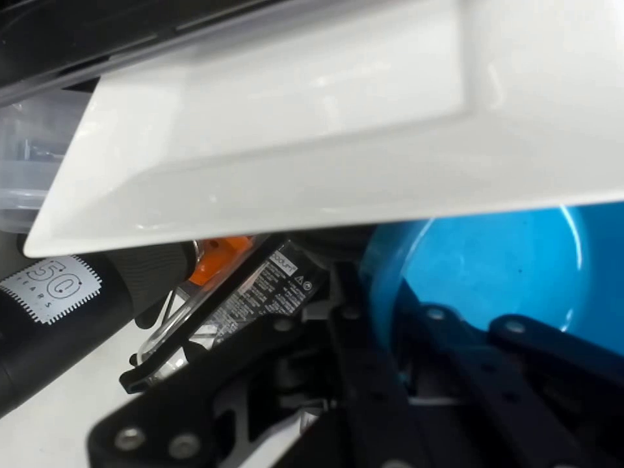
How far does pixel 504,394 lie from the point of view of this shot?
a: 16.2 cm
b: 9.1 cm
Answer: b
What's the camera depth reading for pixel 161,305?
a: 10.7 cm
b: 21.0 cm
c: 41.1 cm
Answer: c
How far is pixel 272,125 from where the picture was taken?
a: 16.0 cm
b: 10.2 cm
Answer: a
